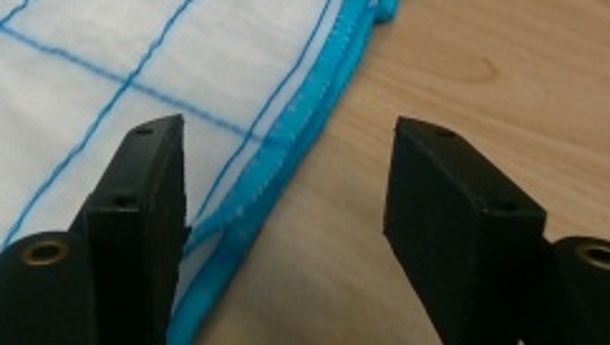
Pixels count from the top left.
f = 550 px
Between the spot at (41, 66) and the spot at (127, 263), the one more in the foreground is the spot at (127, 263).
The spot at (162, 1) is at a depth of 0.166 metres.
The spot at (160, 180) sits 0.079 metres from the camera.
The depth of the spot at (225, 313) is 0.124 metres.
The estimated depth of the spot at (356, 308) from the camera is 0.129 metres.
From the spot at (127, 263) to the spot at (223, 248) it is 0.057 metres.
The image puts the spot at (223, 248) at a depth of 0.128 metres.
